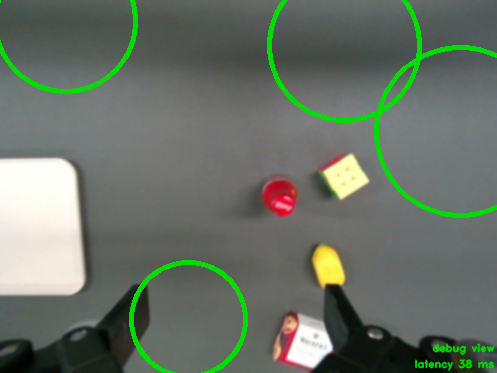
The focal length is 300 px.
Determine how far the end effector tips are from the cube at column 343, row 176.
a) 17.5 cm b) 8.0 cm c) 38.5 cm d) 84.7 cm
c
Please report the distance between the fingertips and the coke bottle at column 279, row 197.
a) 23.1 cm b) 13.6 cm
a
